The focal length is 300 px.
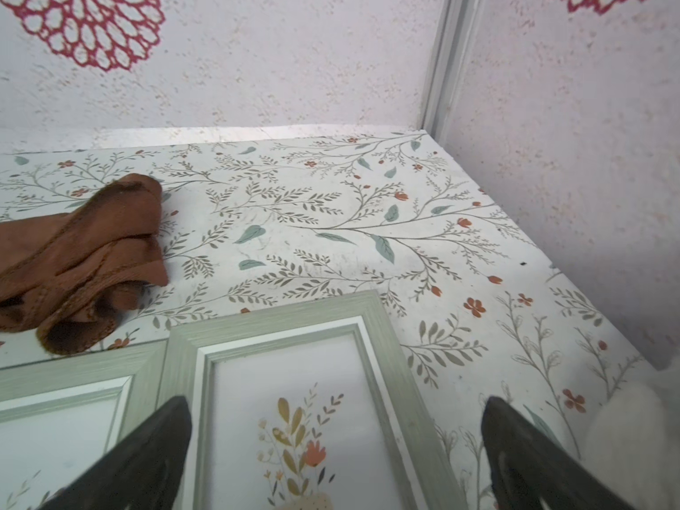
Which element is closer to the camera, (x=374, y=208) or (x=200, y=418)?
(x=200, y=418)

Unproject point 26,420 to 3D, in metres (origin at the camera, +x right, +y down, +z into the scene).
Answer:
(-0.177, 0.087, 0.169)

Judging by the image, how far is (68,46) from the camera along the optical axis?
0.358 metres

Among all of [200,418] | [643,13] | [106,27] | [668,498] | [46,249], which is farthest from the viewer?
[106,27]

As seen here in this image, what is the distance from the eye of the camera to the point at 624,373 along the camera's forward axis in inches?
8.30

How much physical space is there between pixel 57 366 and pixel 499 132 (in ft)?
1.572

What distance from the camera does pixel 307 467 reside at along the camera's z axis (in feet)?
0.515

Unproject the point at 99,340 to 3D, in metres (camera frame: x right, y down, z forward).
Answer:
(-0.168, 0.055, 0.208)

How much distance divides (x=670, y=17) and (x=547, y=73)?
0.099m

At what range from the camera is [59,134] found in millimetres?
412

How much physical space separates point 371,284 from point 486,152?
28.1 centimetres

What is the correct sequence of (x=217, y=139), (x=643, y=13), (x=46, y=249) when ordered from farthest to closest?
(x=217, y=139), (x=643, y=13), (x=46, y=249)

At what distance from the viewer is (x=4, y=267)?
20.3 centimetres

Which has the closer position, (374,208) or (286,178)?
(374,208)

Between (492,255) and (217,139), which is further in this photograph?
(217,139)

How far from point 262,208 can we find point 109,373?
18.9 centimetres

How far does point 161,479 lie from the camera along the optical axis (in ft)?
0.273

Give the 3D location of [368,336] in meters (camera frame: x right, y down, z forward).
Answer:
(0.019, 0.050, 0.201)

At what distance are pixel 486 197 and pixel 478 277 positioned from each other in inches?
5.14

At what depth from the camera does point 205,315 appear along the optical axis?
0.746 feet

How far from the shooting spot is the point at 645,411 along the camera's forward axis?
141 millimetres

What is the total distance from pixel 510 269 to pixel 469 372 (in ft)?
0.376

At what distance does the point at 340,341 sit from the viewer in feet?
0.669
